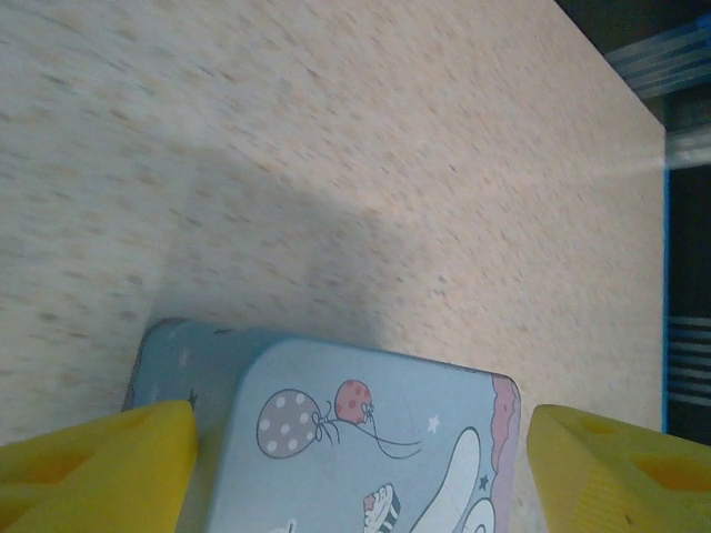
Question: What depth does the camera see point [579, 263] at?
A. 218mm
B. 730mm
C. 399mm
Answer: C

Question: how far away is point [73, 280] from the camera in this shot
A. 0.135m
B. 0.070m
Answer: A

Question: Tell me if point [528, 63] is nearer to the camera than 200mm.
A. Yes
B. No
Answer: B

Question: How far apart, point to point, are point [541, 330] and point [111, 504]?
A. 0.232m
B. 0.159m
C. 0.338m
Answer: C

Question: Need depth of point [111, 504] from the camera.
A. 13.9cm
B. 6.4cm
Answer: B

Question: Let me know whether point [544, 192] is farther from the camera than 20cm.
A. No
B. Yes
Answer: B

